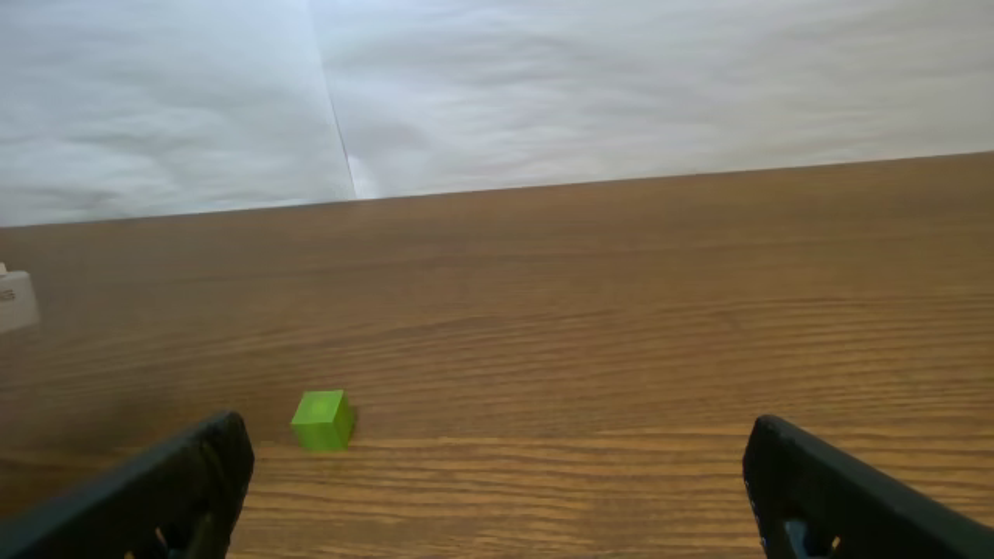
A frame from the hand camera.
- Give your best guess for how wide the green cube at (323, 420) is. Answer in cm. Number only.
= 3.6
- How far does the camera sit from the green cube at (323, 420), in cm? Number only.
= 30.4
